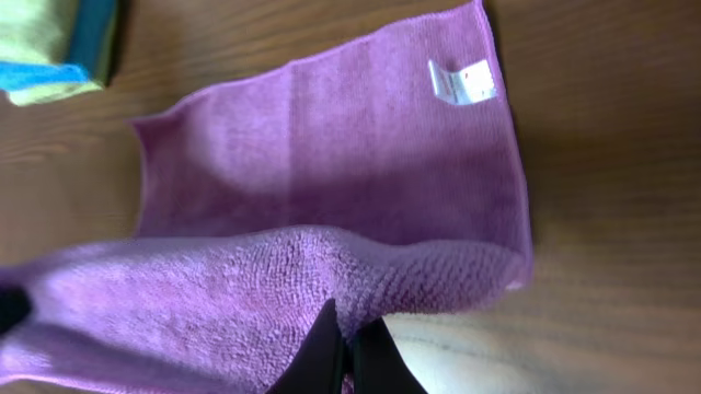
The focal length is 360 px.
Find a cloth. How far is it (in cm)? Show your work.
Position in the image: (334, 187)
Edge pixels: (33, 310), (515, 143)
Size in pixels = sqrt((515 - 33)^2 + (310 - 143)^2) = 510 px
True size ≈ 29.1 cm
Depth = focal length * true size / size in pixels = 360 * 29.1 / 510 = 20.5 cm
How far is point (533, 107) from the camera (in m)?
0.18
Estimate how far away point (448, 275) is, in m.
0.10
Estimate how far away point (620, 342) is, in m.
0.15
